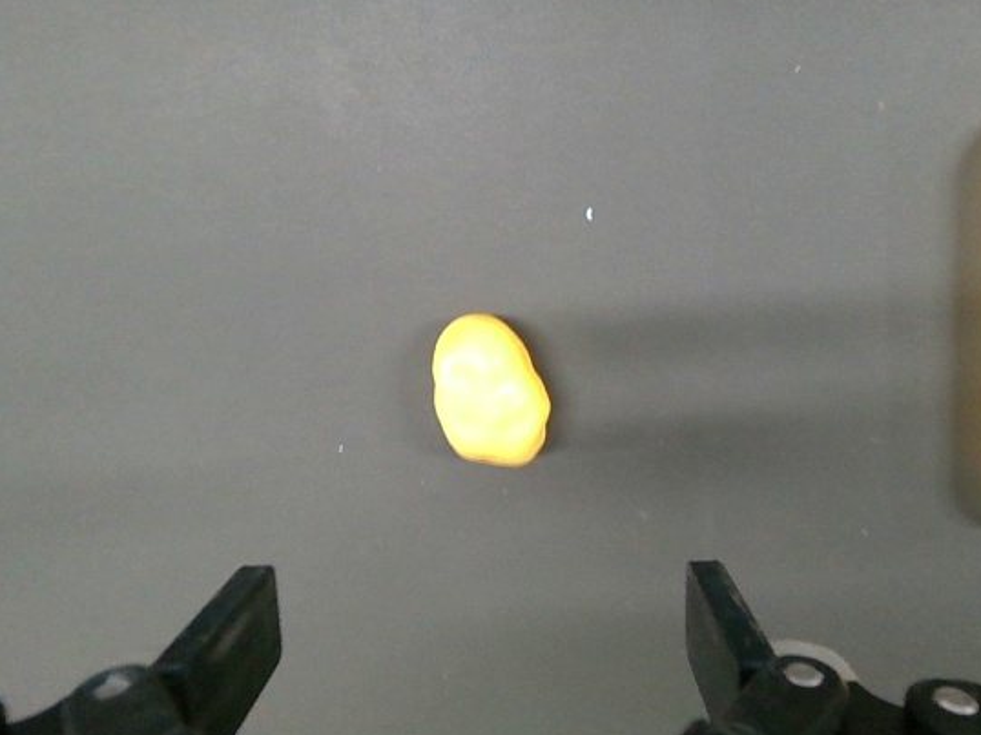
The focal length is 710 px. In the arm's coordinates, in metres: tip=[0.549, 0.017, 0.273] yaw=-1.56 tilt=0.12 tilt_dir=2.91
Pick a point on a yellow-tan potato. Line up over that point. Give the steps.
Yellow-tan potato: at (487, 393)
Where the gripper would land: (523, 359)
Error right in the picture: about -0.021 m
Error up in the picture: about -0.016 m
Picture right, in the arm's axes = (cos(yaw), sin(yaw)) = (cos(-1.56), sin(-1.56)) = (0.011, -1.000)
Picture up, in the arm's axes = (-sin(yaw), cos(yaw)) = (1.000, 0.011)
Move = error right * picture right + error up * picture up = -0.021 * (0.011, -1.000) + (-0.016) * (1.000, 0.011) = (-0.016, 0.021) m
Goal = tip + move = (0.549, 0.017) + (-0.016, 0.021) = (0.533, 0.038) m
Distance to move = sqrt((-0.016)^2 + 0.021^2) = 0.026 m
Lined up before the move (within 0.02 m)? 0.026 >= 0.02, so no
